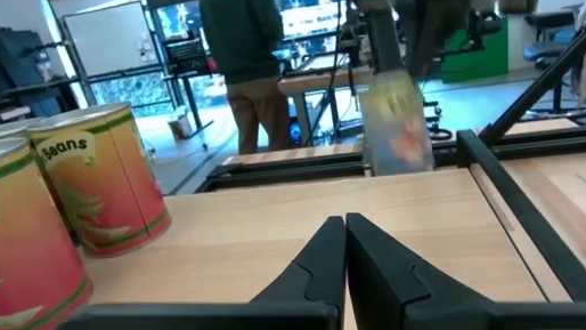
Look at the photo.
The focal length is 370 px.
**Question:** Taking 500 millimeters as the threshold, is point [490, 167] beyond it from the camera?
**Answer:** No

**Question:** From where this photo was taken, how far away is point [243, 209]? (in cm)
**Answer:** Close to 30.8 centimeters.

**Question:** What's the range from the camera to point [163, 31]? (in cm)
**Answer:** It's about 439.1 centimeters away.

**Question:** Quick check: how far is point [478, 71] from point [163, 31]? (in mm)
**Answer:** Just about 3581 millimeters.

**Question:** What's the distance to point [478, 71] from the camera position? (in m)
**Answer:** It's about 3.826 meters away.

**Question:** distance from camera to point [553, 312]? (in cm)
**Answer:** It's roughly 3.4 centimeters from the lens.

